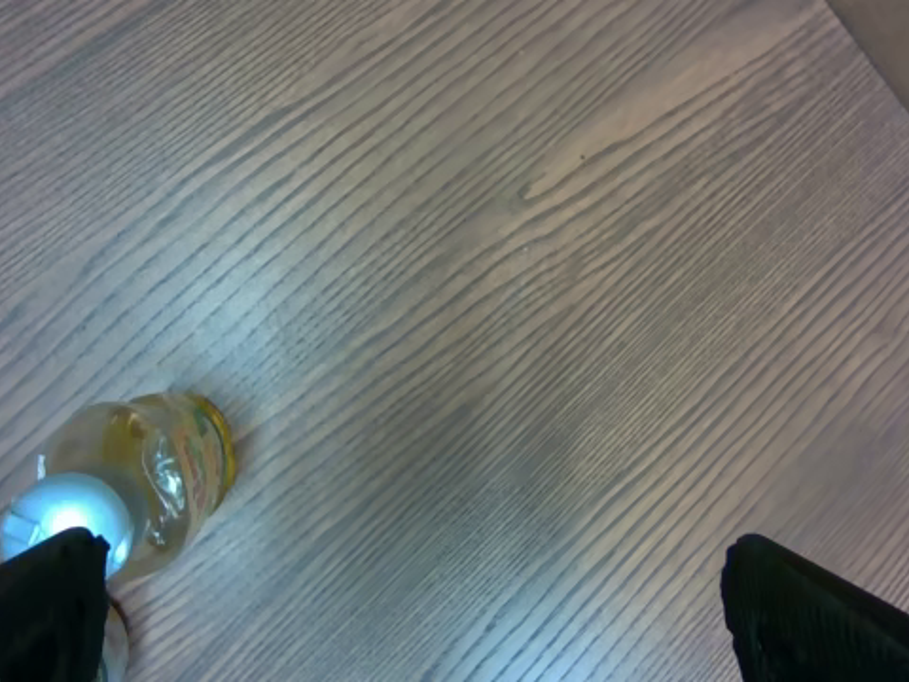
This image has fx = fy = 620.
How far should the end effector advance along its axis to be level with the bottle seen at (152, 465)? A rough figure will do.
around 10 cm
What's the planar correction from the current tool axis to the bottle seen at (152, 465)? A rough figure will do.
10 cm left / 6 cm down
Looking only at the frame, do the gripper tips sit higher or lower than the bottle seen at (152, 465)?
lower
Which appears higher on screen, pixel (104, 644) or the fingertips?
the fingertips
